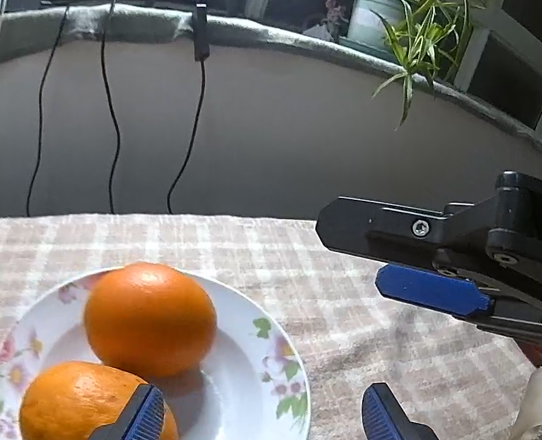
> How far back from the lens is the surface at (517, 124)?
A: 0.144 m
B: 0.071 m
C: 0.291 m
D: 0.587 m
D
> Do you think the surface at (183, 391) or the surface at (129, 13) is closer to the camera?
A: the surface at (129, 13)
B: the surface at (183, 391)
B
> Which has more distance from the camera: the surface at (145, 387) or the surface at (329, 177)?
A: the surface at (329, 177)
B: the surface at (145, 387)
A
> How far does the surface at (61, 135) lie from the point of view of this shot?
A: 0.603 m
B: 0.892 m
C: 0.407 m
C
